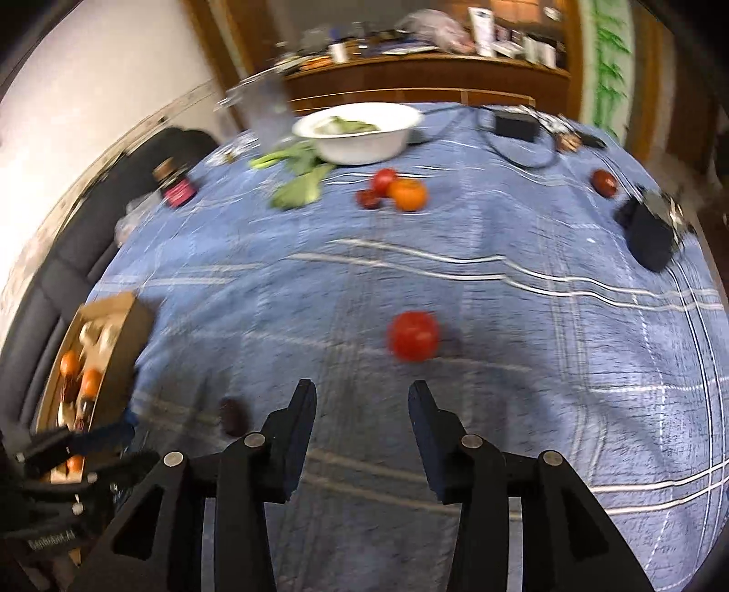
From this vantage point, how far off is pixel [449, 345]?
16.3 cm
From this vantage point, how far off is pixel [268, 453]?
7.1 cm
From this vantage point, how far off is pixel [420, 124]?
35.2 cm
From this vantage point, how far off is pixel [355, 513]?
12.2 cm
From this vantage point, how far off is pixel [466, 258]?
19.1 cm
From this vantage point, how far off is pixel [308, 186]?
29.1 cm
